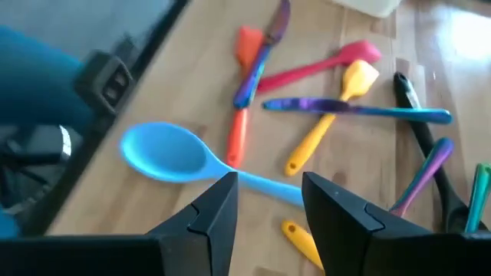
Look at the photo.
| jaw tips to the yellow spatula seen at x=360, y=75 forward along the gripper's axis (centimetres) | 24.5 |
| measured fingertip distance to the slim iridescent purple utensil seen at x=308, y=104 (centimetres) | 20.7 |
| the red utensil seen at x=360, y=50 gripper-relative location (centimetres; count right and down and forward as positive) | [+14.8, -4.9, +27.9] |
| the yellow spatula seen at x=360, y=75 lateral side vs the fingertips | right |
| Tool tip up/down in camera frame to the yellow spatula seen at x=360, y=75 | up |
